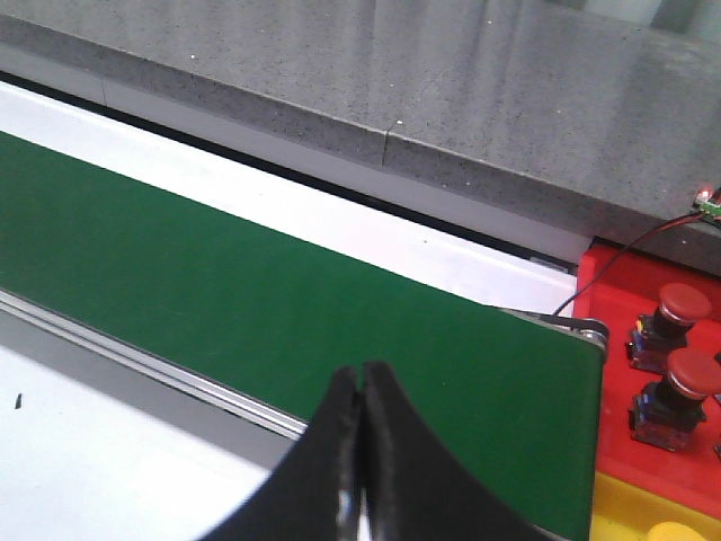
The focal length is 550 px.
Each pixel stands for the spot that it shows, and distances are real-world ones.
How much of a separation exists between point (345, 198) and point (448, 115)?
0.467 ft

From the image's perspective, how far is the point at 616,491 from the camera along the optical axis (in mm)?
362

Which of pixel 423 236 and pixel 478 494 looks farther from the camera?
pixel 423 236

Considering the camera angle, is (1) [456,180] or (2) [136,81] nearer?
(1) [456,180]

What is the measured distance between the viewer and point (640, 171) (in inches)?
21.41

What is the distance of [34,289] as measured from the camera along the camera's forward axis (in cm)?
37.2

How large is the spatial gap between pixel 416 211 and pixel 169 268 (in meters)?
0.285

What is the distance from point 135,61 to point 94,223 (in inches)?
10.18

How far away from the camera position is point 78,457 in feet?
1.192

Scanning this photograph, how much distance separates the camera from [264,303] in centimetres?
38.7

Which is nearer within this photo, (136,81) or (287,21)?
(136,81)

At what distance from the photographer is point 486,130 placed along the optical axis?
1.868ft

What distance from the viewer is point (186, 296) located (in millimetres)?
383

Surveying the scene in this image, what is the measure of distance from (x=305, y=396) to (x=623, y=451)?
9.59 inches

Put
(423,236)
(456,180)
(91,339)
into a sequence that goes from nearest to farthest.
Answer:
(91,339), (456,180), (423,236)

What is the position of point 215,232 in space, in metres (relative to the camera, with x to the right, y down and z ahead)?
(-0.111, -0.020, 0.437)

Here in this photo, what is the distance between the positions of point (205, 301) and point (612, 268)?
383 mm

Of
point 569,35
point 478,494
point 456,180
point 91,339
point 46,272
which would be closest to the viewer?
point 478,494

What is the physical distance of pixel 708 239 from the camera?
1.571 ft

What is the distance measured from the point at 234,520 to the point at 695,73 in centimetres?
91.9

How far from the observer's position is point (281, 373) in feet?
1.134

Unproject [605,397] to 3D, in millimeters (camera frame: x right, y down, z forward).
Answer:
(198, 111, 445)

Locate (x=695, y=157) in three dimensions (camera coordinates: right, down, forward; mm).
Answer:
(353, -105, 584)
